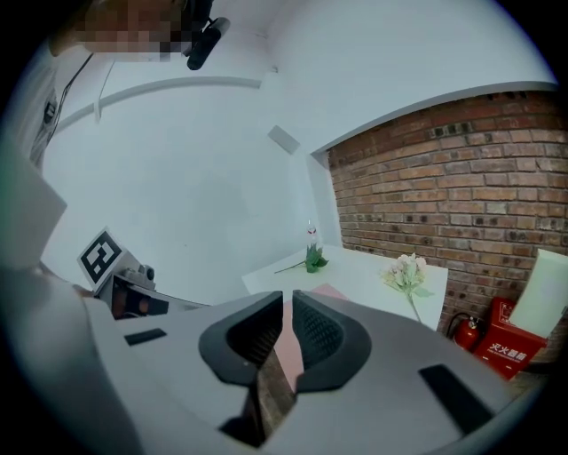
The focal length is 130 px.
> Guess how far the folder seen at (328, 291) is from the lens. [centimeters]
The folder seen at (328, 291) sits about 39.1 cm away.
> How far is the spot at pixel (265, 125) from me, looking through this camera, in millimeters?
It's about 888 mm away.
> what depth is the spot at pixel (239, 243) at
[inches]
About 32.9 in.
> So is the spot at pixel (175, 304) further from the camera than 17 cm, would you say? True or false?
false
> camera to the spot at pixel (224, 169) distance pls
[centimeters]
I'd estimate 77.7 cm.
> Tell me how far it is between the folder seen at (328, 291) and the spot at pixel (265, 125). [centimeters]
My estimate is 116.2 cm.
